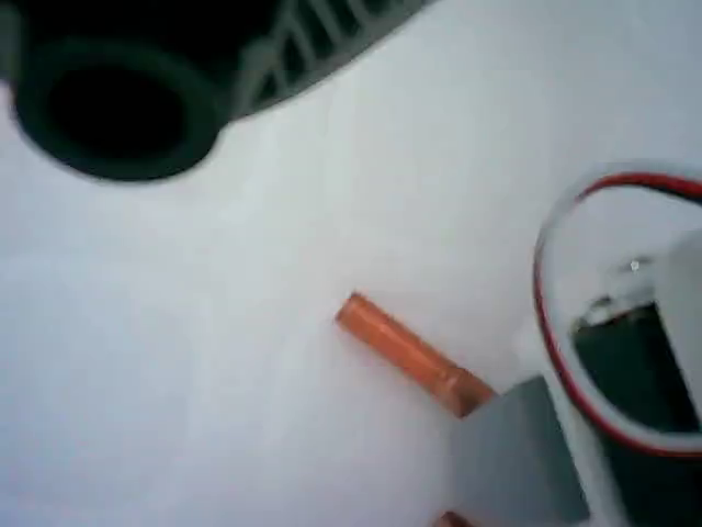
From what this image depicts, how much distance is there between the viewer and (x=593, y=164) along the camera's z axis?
25.2 centimetres

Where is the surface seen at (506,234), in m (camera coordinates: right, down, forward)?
(0.074, -0.015, 0.256)

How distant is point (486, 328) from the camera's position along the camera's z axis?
26.1cm

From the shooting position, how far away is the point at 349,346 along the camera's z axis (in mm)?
262

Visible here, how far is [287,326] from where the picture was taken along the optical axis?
0.261 metres

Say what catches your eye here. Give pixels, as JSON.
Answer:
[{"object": "black sleeve", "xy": [109, 109]}]

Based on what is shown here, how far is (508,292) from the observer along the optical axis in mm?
259

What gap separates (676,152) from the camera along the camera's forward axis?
0.251m

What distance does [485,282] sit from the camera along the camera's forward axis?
0.848ft

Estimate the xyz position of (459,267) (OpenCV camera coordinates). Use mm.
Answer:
(50, 2, 258)

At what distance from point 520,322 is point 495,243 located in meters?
0.044

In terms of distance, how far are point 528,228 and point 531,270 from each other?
2.2 centimetres

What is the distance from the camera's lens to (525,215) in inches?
10.03
